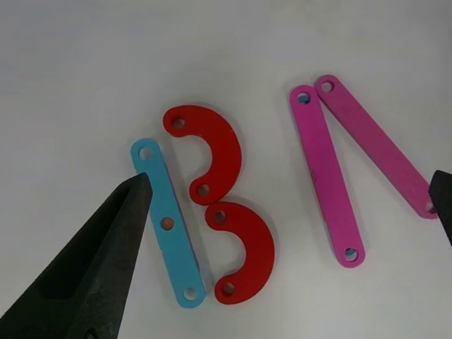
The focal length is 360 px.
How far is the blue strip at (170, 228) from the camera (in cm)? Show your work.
True size ≈ 12.0 cm
Edge pixels: (141, 139), (195, 306)
Size in the image = √((195 − 141)² + (306 − 139)²) = 176 px
Depth = focal length × true size ÷ size in the image = 360 × 12.0 ÷ 176 = 24.5 cm
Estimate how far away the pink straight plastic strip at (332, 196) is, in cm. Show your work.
True size ≈ 13.2 cm
Edge pixels: (299, 86), (353, 266)
Size in the image = √((353 − 299)² + (266 − 86)²) = 188 px
Depth = focal length × true size ÷ size in the image = 360 × 13.2 ÷ 188 = 25.3 cm
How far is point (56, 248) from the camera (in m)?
0.26
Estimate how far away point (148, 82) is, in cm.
26.1
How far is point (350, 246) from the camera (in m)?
0.25
